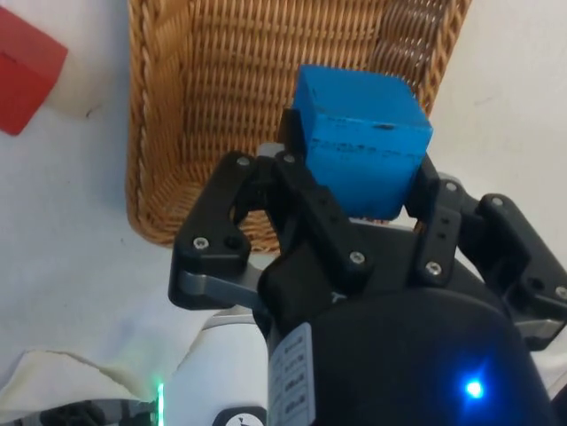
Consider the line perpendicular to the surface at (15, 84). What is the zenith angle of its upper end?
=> 4°
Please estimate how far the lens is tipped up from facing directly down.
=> 39°
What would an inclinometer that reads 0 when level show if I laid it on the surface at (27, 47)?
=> 89°
